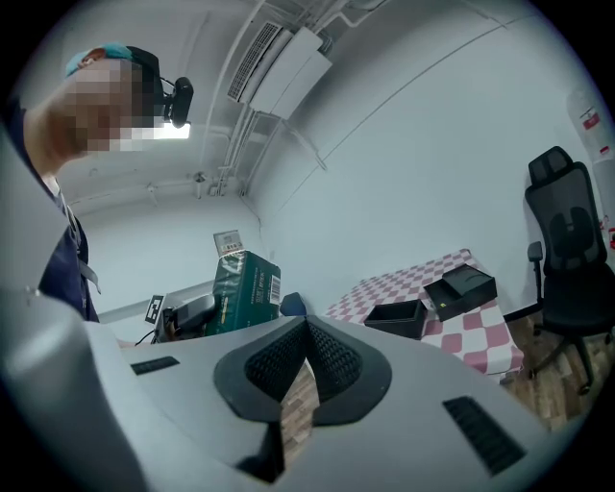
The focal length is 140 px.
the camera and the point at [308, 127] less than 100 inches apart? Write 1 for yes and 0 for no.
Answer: 1
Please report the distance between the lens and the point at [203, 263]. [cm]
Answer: 204.1 centimetres
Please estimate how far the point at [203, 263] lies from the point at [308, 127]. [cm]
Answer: 252.8 centimetres
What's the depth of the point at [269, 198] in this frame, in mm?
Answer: 2442 millimetres
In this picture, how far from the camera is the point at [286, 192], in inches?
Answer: 82.1 inches
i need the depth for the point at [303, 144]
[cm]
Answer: 160.4 centimetres
